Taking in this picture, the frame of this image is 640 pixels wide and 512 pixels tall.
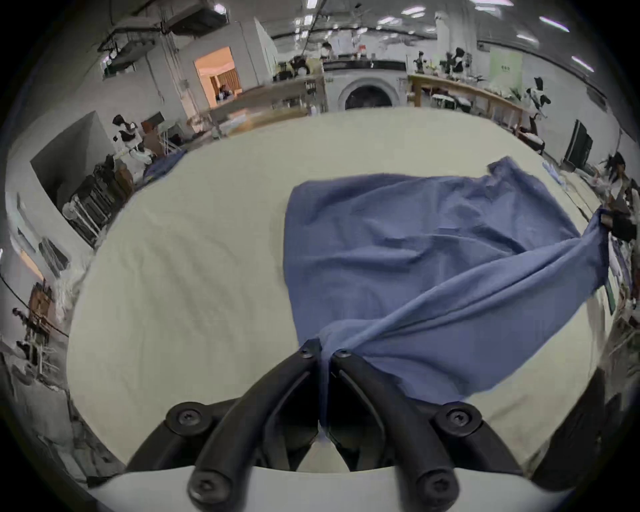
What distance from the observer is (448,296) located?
16.6 centimetres

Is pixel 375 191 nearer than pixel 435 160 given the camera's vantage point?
Yes

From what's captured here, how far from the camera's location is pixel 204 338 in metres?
0.183

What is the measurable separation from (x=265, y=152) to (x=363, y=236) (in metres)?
0.415

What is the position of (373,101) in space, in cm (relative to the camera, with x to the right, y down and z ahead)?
(37.1, -108.4, 100.2)

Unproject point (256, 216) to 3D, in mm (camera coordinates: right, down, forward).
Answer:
(-104, -65, 293)

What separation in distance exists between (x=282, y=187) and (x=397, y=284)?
0.264 metres

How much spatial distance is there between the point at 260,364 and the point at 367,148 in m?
0.473

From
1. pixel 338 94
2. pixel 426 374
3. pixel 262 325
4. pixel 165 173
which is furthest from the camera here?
pixel 338 94

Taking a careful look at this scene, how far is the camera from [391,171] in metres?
0.325

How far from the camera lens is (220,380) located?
15.5 centimetres

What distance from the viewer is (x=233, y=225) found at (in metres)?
0.290

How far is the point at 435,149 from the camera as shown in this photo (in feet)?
1.249

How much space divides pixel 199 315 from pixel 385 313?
218mm

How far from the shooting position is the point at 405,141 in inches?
16.47

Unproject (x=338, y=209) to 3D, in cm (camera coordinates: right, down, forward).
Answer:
(2.5, -6.6, 26.0)

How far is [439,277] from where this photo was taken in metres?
0.184

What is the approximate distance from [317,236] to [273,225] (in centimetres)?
7.9

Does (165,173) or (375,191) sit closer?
(375,191)

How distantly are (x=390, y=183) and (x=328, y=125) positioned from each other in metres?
0.459

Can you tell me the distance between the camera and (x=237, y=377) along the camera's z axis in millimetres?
157

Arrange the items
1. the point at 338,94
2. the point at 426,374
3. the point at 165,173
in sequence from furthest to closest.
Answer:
the point at 338,94 > the point at 165,173 > the point at 426,374

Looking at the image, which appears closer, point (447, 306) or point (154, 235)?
point (447, 306)
